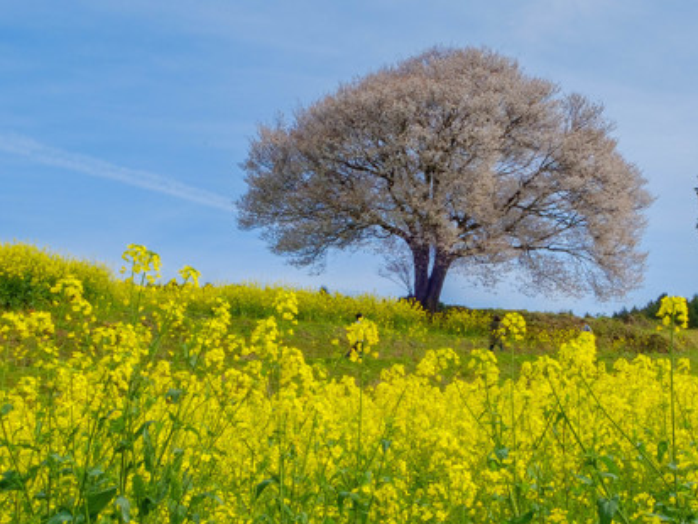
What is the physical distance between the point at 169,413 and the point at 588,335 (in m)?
2.67

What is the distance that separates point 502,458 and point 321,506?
46.9 inches

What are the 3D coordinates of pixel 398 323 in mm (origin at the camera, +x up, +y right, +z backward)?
(-1649, 1429, -22605)

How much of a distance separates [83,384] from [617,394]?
4.41 metres

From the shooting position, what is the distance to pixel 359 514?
4.21 metres

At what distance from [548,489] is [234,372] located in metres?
2.00

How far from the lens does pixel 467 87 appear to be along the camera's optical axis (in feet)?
86.3

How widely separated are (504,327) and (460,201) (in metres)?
20.4

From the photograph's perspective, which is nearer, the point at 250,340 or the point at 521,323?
the point at 250,340

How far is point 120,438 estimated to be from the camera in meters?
3.39

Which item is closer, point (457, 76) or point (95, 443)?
point (95, 443)

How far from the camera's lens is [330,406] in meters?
5.69

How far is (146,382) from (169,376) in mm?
925

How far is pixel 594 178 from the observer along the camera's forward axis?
26.9m

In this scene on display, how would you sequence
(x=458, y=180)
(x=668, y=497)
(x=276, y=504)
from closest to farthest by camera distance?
(x=668, y=497) < (x=276, y=504) < (x=458, y=180)

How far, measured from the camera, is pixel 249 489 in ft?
17.0

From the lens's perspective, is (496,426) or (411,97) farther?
(411,97)

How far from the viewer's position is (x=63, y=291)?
4.71m

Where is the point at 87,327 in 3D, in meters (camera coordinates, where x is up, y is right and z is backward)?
(-0.36, -1.52, -5.03)

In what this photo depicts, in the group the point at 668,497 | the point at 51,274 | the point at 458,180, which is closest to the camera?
the point at 668,497

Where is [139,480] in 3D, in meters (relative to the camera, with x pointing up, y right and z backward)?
(-0.80, -0.76, -3.22)

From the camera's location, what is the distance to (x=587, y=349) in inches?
191

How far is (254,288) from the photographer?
22547 mm
